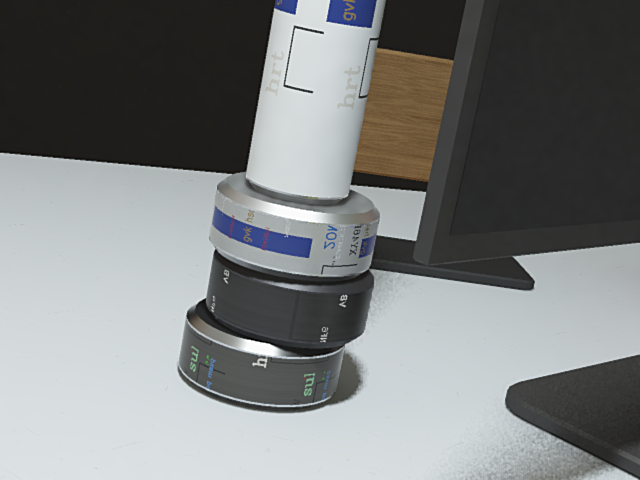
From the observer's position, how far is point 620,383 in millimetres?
742

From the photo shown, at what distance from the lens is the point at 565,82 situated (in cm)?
49.8

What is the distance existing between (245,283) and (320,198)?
56 mm

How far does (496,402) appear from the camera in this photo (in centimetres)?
70.2

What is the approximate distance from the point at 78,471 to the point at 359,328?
0.173m

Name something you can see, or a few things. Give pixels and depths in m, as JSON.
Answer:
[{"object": "can", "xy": [288, 306], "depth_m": 0.616}]

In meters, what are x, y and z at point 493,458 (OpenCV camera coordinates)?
(0.086, 0.109, 0.626)

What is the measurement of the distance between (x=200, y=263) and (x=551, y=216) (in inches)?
14.95

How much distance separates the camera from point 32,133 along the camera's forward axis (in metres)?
3.727

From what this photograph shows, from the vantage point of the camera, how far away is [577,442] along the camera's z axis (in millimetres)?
657

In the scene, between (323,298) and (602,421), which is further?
(602,421)

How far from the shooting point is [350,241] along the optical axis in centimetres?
61.7

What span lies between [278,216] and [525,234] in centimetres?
13.9

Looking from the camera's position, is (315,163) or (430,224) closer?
(430,224)

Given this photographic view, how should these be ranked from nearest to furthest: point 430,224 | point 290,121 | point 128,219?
point 430,224
point 290,121
point 128,219

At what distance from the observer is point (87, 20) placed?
366.1cm

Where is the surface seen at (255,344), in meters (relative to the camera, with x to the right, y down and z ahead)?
(-0.032, 0.052, 0.623)

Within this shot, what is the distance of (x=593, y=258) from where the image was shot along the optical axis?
42.48 inches
